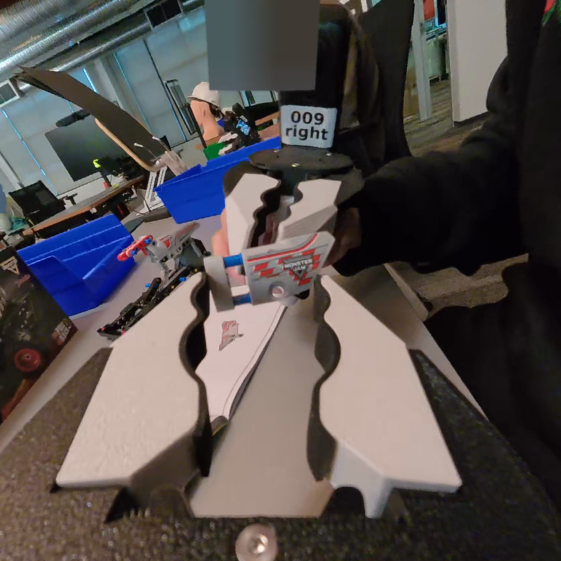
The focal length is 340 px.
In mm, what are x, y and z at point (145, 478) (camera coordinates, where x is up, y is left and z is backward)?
(-37, 25, -58)

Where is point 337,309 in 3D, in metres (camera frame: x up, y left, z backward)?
(-0.011, -0.018, -0.112)

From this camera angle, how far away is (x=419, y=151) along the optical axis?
3525mm

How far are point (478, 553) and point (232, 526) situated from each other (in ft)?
0.13

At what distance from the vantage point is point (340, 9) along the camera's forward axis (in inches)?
8.45

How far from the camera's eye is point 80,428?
0.216 feet

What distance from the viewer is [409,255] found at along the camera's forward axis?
0.34 m

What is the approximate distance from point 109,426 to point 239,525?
0.04m

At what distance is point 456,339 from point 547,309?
77mm

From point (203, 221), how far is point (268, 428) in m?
0.69

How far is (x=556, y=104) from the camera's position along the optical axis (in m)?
0.24

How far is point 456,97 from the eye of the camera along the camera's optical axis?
12.376ft

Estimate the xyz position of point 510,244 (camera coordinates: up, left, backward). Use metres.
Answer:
(0.032, -0.228, -0.365)

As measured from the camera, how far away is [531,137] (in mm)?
260

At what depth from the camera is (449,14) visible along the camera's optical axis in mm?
3548

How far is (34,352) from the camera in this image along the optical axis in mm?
393
